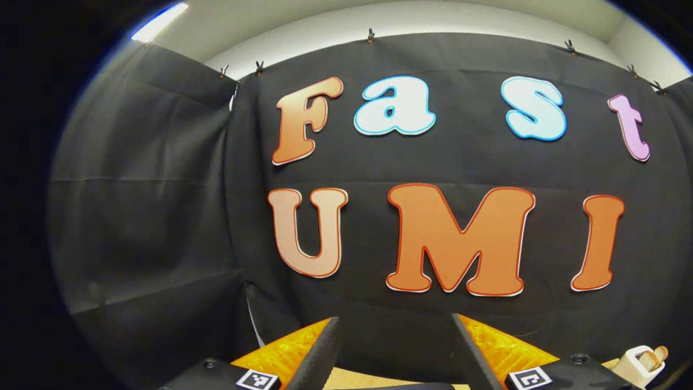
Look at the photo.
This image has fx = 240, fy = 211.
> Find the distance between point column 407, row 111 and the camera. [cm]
Around 61.9 cm
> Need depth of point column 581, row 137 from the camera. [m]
Around 0.379 m
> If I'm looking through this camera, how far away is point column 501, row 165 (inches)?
Around 19.2 in
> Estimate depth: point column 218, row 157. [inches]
Around 36.2 in
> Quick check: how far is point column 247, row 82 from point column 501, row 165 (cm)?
Around 115.3 cm
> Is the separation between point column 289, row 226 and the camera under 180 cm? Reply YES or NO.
YES
